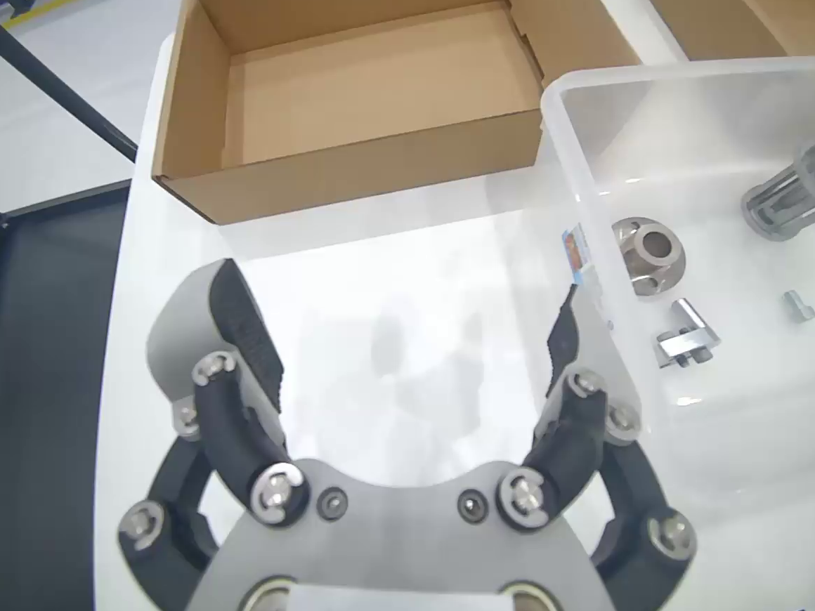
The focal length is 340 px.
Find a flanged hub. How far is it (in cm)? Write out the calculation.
Position in the image: (648, 250)
Edges: (640, 218), (666, 291)
Apparent size = √((666 − 640)² + (291 − 218)²) = 77 px
Actual size ≈ 5.2 cm
Distance from the camera = focal length × actual size ÷ apparent size = 340 × 5.2 ÷ 77 = 23.0 cm
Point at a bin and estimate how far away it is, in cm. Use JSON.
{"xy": [645, 75], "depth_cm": 17.1}
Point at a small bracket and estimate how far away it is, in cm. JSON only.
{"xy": [687, 340], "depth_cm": 19.1}
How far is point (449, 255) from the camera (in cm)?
23.8
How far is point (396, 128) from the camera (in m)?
0.285
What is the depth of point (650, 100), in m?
0.184
